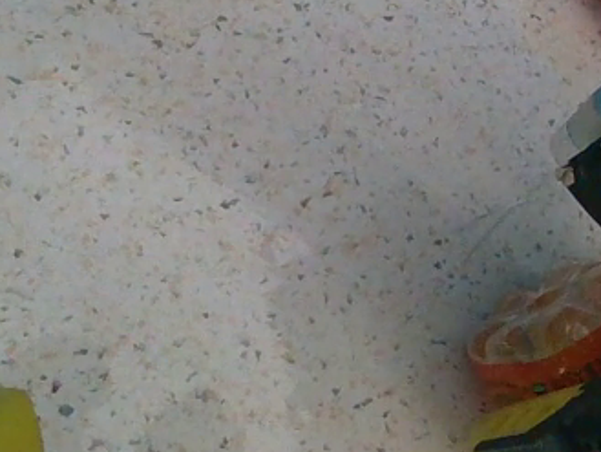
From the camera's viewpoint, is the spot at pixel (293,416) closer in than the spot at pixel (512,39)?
yes

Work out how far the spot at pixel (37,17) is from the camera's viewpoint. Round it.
9 in

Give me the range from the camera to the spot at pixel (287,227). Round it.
9 in

